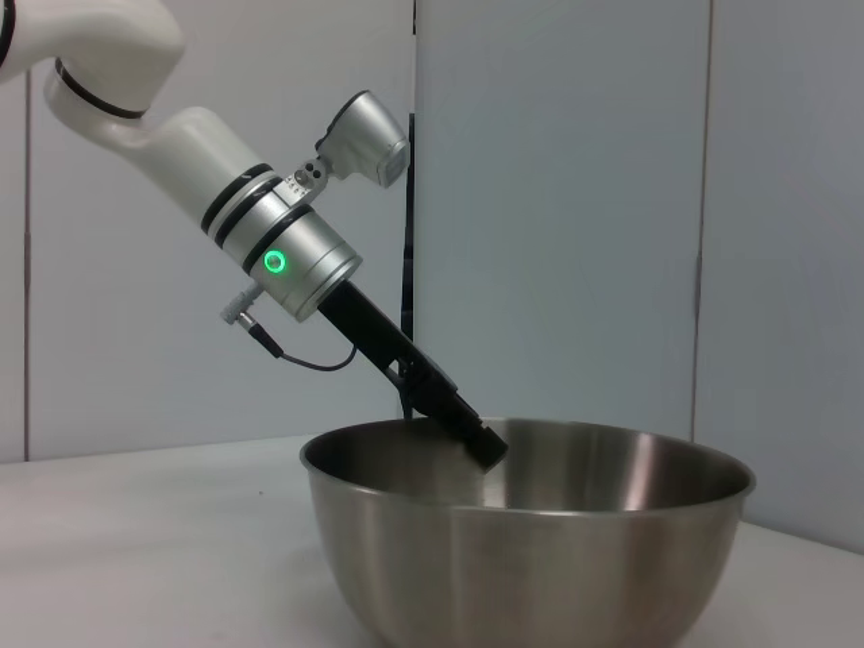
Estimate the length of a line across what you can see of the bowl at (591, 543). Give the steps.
Physical span ≈ 18.8 cm
Opposite edges: (320, 533), (735, 533)
Span in the image = 735 - 320 = 415 px
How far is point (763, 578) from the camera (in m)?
0.531
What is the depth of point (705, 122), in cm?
67.2
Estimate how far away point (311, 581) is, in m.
0.503
